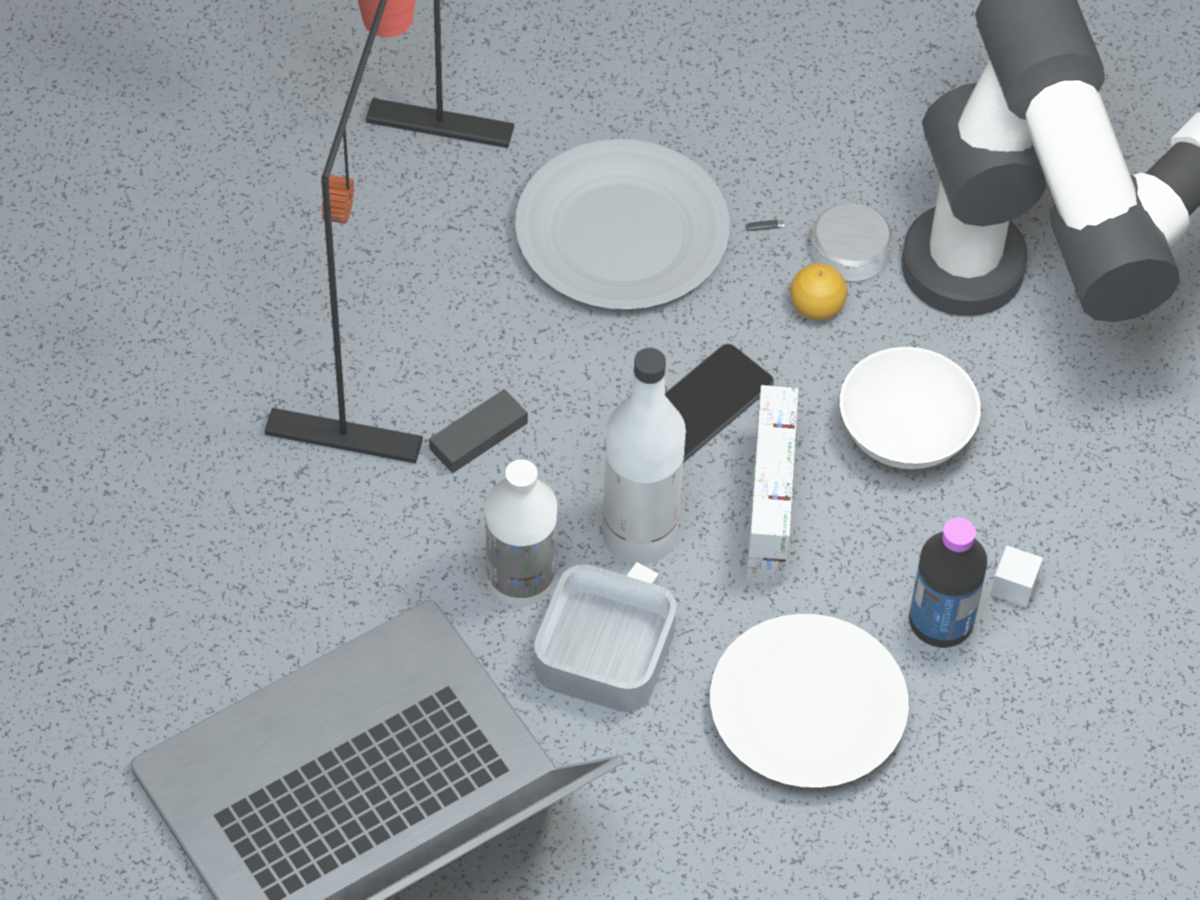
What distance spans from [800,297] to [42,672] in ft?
2.866

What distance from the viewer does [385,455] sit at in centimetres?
343.2

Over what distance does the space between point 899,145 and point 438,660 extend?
82.5cm

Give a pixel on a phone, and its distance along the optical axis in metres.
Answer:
(716, 394), 3.482 metres

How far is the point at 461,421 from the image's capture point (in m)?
3.440

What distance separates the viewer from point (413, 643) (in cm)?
330.3

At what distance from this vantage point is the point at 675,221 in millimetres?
3612

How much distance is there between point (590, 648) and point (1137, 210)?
68.8 cm

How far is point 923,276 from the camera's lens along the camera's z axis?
353.9 centimetres

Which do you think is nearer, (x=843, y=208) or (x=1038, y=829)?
(x=1038, y=829)

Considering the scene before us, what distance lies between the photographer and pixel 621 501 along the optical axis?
328.9cm

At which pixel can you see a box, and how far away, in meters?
(772,485), 3.321 meters

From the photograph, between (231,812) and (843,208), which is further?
(843,208)

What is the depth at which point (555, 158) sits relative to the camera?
143.09 inches

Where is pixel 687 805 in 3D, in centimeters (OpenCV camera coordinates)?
(8.4, 34.1, 322.4)

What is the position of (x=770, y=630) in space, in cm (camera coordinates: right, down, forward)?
(16.8, 17.8, 331.2)

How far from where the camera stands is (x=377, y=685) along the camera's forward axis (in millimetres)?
3276

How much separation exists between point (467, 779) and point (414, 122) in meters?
0.814

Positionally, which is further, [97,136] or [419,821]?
[97,136]
